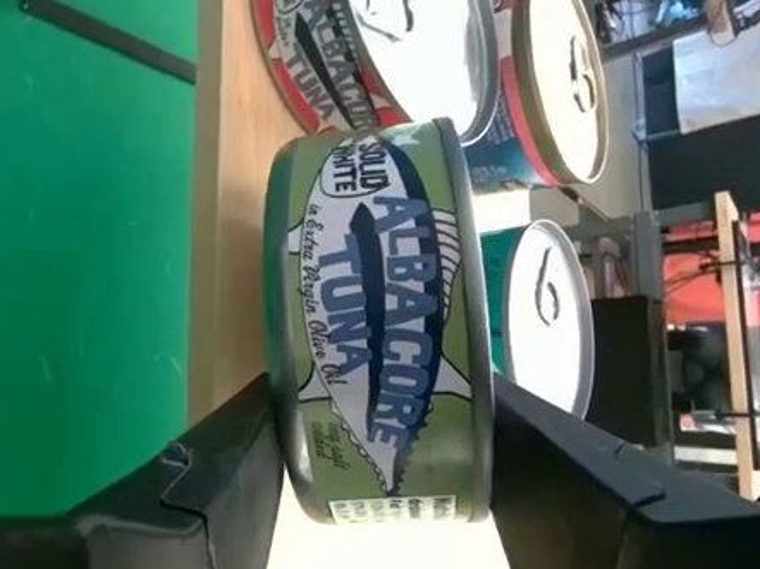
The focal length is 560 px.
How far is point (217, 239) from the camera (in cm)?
13.9
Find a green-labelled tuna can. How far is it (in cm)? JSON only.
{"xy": [384, 318], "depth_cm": 8.8}
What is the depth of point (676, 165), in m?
3.991
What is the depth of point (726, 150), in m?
3.821
